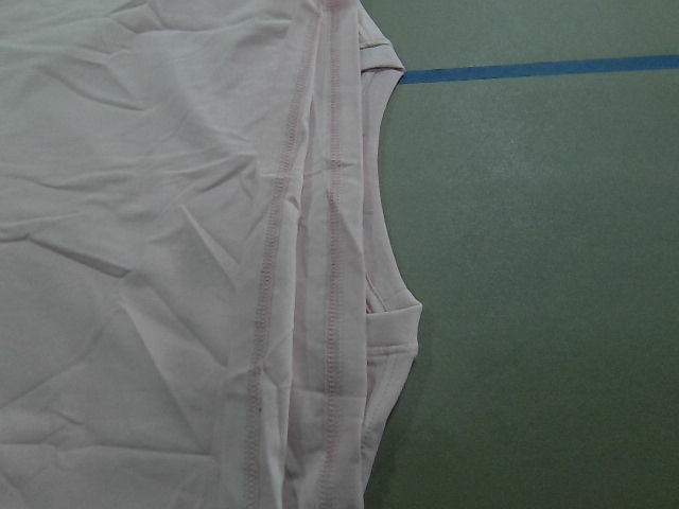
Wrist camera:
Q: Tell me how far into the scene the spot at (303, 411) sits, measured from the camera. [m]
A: 0.229 m
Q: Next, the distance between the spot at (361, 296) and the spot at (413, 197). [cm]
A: 6.4 cm
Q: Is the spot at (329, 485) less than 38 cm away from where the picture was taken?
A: yes
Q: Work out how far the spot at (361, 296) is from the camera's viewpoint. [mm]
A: 246 mm
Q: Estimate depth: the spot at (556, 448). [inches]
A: 8.3 in
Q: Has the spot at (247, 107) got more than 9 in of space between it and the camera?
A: yes
